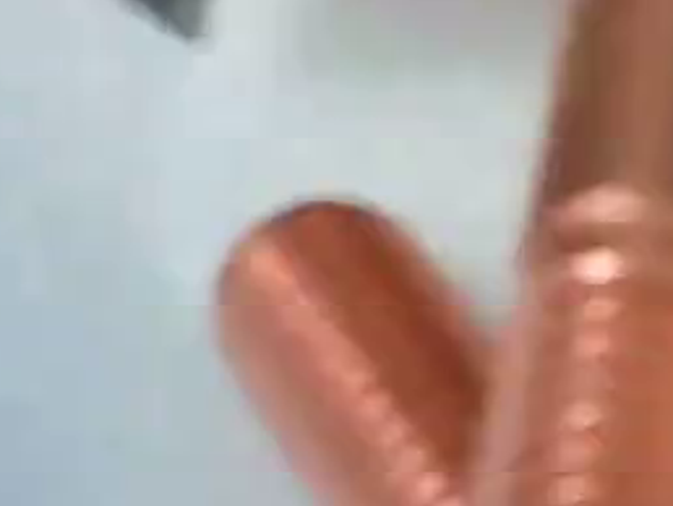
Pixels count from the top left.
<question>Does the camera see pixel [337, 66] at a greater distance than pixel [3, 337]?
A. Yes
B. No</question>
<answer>B</answer>
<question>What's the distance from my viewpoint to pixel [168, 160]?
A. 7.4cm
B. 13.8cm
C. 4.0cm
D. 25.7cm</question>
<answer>B</answer>
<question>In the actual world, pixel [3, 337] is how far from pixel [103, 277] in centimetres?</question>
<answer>1.6cm</answer>
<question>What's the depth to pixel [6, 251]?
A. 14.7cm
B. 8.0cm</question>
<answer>A</answer>
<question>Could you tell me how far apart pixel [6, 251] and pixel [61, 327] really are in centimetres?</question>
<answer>1.2cm</answer>
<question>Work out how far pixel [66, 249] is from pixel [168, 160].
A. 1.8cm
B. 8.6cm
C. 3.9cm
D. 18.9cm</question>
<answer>A</answer>
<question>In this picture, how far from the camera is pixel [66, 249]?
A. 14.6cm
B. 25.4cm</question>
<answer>A</answer>
